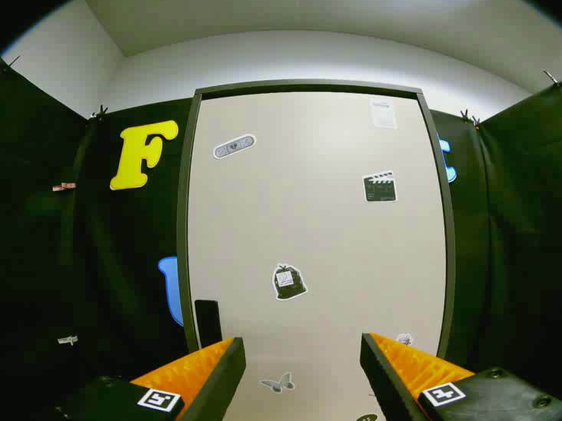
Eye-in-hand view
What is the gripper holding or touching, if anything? Nothing that can be seen
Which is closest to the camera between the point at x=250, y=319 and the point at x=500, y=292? point at x=250, y=319
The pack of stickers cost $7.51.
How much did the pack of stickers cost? The pack of stickers cost $7.51.
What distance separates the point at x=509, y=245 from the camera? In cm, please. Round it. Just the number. 66
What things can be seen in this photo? Pale board with dark frame, stickers or cutouts, colored letters, dark curtains, gripper fingers
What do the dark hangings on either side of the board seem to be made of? They seem to be made of fabric.
